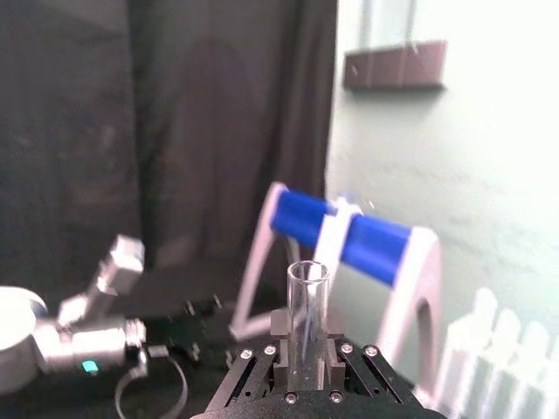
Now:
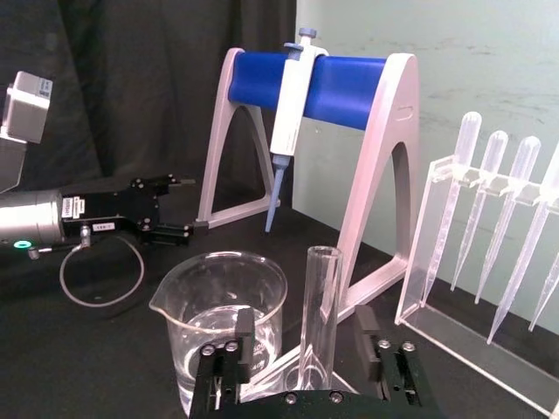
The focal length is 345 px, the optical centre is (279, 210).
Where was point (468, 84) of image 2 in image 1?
[486, 216]
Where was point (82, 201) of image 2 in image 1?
[144, 328]
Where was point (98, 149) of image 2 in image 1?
[145, 247]
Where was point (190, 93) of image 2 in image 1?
[231, 199]
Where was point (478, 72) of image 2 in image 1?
[494, 207]
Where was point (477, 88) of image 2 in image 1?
[494, 221]
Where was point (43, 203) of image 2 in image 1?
[111, 329]
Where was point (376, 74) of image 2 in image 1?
[403, 243]
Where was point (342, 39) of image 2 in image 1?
[370, 161]
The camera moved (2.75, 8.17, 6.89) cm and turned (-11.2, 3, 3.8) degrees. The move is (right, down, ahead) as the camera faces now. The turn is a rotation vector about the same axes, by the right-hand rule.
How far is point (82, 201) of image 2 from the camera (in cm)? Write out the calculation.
In image 1: (144, 328)
Lens distortion: small
With the camera's turn undone = (144, 328) rotated by (11.2, -3, -3.8) degrees = (136, 267)
Shift in y = 267 − 201 = 66 px
Pixels from centre = 267 − 210 = 57 px
Depth = (focal length × move down − pixels from centre × move ahead) ÷ shift = (345 × 8.17 − 57 × 6.89) ÷ 66 = (2818.65 − 392.73) ÷ 66 = 2425.92 ÷ 66 = 36.8 cm
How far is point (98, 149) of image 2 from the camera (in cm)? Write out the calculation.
In image 1: (145, 247)
Lens distortion: small
With the camera's turn undone = (145, 247) rotated by (11.2, -3, -3.8) degrees = (125, 189)
Shift in y = 189 − 149 = 40 px
Pixels from centre = 189 − 210 = -21 px
Depth = (focal length × move down − pixels from centre × move ahead) ÷ shift = (345 × 8.17 − (-21) × 6.89) ÷ 40 = (2818.65 − (-144.69)) ÷ 40 = 2963.34 ÷ 40 = 74.1 cm
